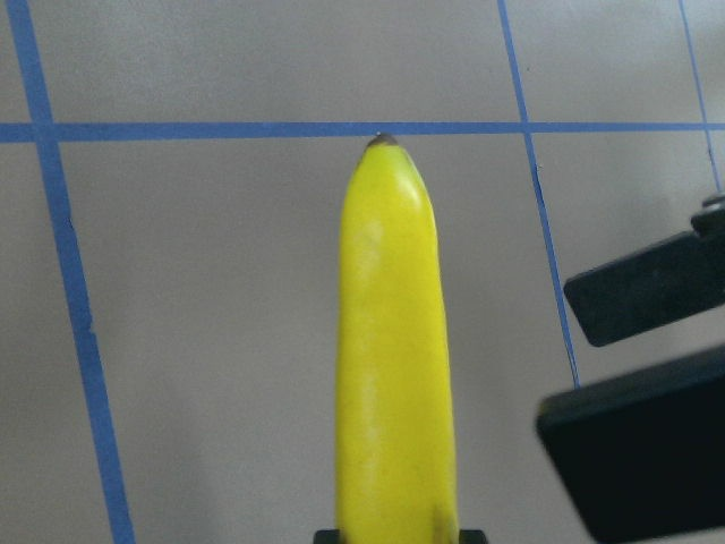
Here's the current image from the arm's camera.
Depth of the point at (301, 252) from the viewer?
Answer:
The depth is 13.7in.
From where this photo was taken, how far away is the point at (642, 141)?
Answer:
Estimated at 24.3in.
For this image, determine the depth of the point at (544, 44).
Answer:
I'd say 20.7in.
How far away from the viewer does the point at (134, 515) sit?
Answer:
Roughly 10.9in from the viewpoint.
